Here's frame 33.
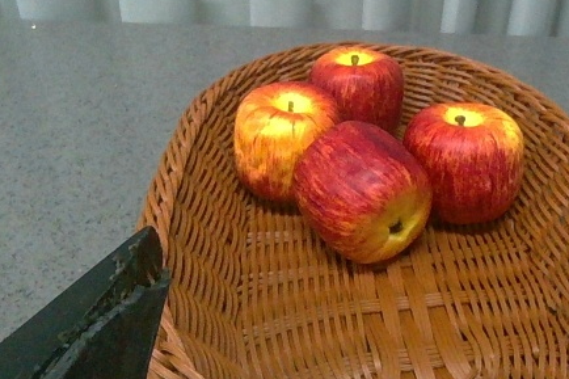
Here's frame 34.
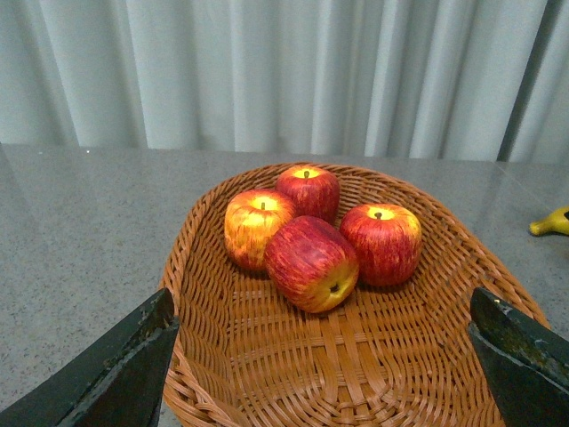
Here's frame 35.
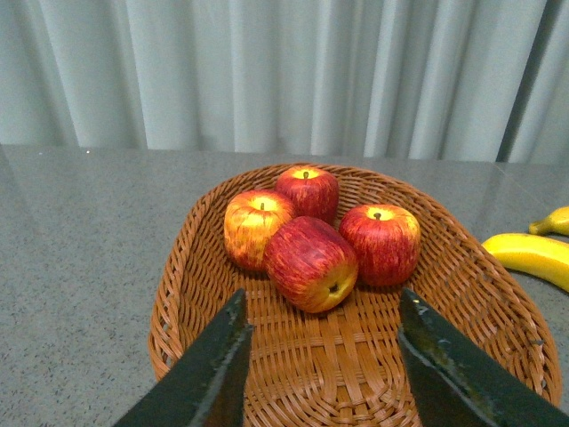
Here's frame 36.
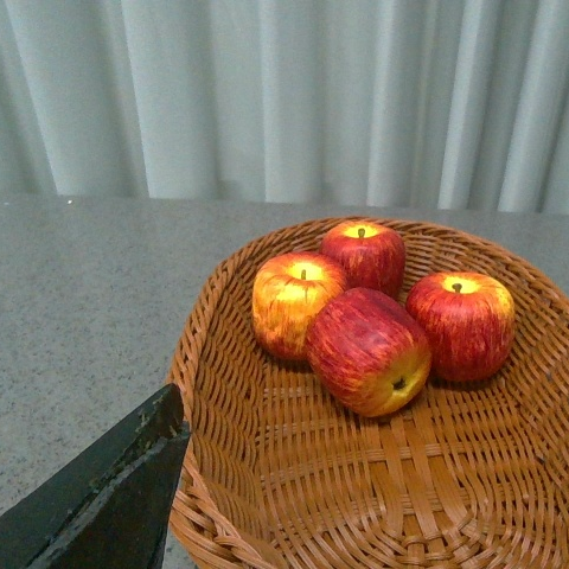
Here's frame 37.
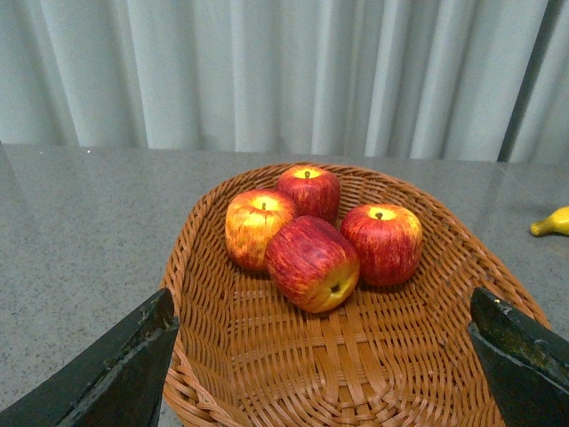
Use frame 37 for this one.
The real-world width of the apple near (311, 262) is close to 74 mm.
